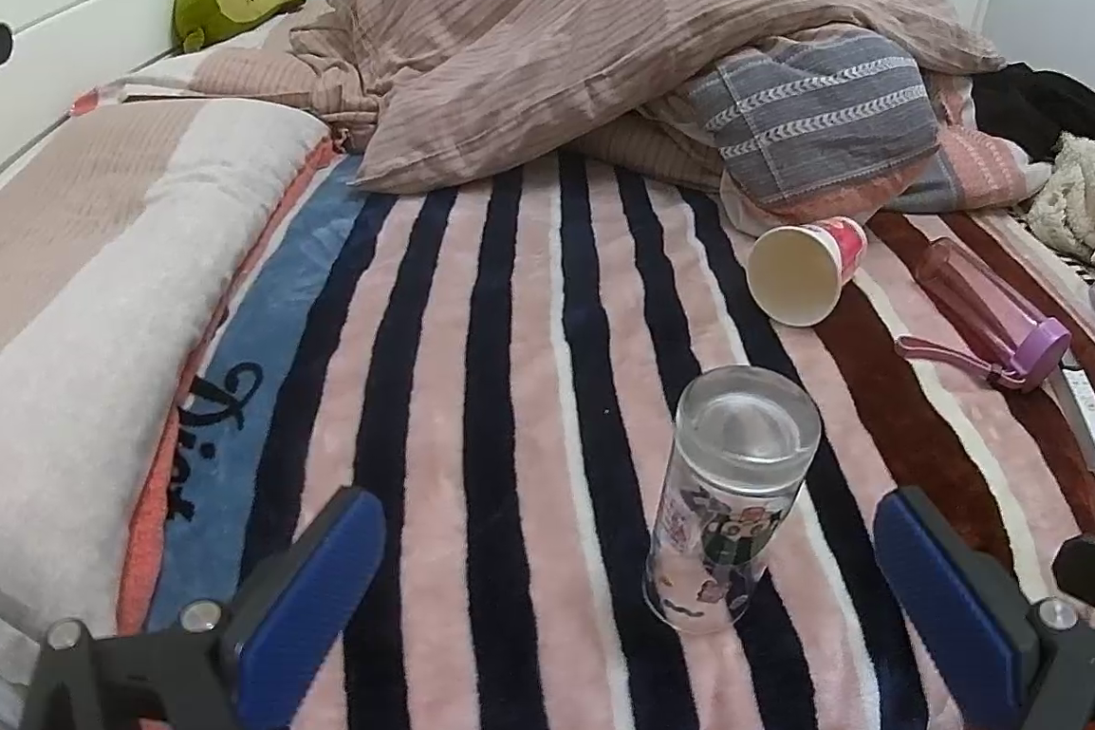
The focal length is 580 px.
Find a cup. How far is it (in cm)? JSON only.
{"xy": [798, 267], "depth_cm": 44.9}
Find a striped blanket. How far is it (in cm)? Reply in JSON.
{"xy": [487, 352], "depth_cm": 40.7}
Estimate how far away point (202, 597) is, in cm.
22.4
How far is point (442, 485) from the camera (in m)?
0.319
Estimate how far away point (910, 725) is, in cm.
23.8
